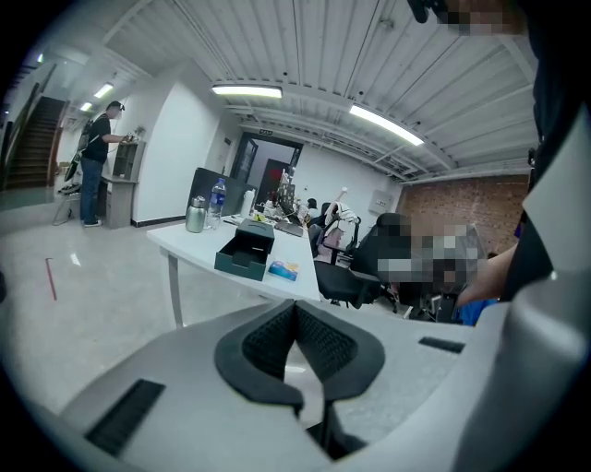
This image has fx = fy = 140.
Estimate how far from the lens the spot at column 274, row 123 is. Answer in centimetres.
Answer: 308
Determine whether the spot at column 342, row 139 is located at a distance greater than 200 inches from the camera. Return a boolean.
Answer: False
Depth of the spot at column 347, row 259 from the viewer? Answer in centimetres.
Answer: 337
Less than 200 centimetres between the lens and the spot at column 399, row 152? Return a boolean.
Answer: False
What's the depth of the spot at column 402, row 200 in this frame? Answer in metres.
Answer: 3.53
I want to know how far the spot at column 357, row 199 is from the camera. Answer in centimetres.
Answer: 380
